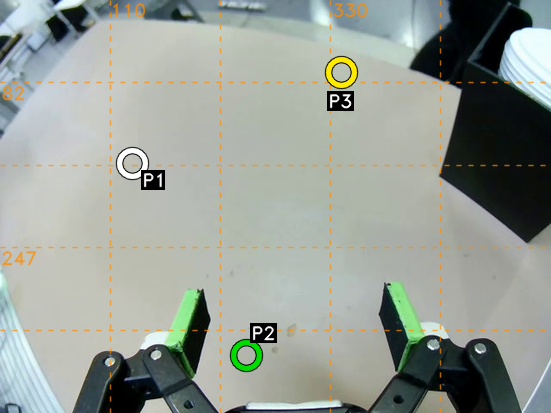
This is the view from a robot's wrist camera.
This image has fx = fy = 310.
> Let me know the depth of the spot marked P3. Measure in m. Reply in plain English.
Approximately 0.348 m.
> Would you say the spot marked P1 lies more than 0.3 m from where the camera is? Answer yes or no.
yes
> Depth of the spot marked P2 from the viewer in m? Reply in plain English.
0.254 m.
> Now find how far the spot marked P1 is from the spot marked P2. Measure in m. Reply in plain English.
Straight line: 0.292 m.
